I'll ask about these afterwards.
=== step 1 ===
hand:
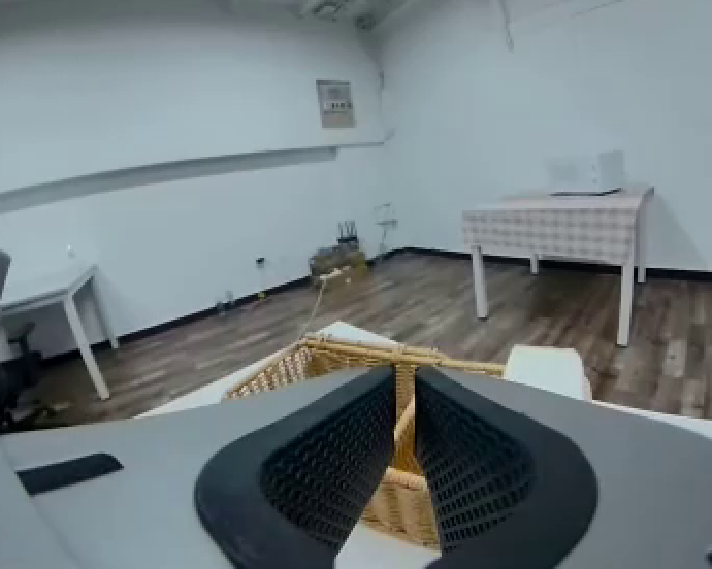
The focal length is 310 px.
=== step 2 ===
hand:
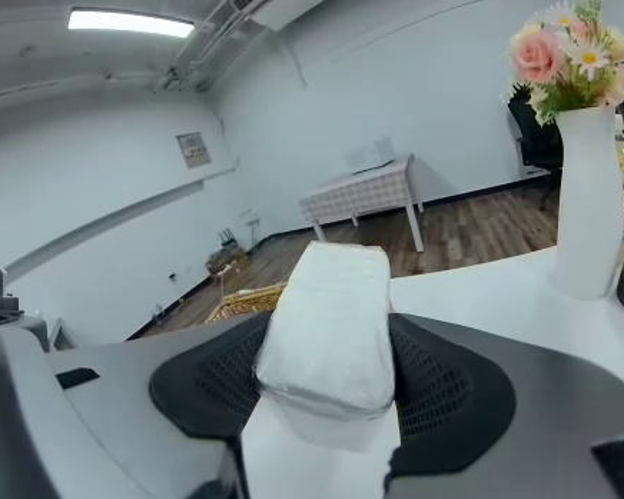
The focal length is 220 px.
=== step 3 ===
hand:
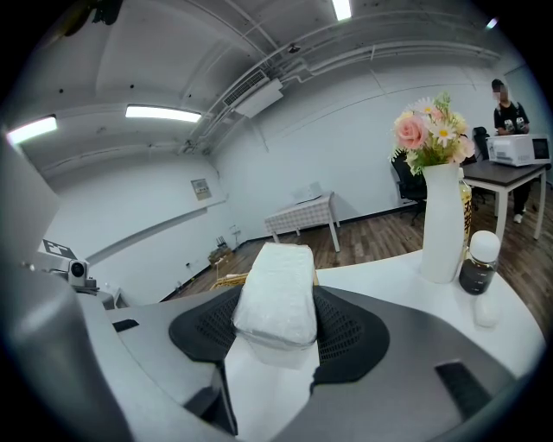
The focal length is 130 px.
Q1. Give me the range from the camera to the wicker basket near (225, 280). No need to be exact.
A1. 0.4 m

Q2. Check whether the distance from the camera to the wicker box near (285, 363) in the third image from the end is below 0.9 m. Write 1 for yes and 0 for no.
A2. 1

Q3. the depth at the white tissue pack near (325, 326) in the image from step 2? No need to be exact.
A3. 0.1 m

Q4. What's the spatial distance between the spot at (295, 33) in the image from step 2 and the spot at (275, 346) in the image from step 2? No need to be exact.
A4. 3.4 m

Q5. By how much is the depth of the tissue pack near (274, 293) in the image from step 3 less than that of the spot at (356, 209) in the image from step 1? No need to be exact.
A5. 3.5 m

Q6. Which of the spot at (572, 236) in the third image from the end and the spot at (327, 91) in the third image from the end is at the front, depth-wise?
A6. the spot at (572, 236) in the third image from the end

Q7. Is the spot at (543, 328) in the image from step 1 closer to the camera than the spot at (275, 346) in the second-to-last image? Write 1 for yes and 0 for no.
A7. 0

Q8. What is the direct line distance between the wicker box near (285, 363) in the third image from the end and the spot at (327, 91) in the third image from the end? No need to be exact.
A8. 3.4 m

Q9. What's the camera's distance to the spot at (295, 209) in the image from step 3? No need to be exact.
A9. 1.8 m

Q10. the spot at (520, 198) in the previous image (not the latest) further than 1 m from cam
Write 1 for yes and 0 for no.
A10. 1

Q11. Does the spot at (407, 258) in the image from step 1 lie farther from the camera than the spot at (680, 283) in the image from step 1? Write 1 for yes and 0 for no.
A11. 1

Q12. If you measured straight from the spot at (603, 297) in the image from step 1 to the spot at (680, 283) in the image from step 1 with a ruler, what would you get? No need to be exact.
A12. 0.6 m

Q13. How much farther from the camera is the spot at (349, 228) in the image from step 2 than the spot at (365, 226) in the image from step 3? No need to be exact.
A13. 0.9 m

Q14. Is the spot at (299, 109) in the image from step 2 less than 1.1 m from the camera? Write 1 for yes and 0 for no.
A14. 0

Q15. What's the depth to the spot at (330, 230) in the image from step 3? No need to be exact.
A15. 2.4 m

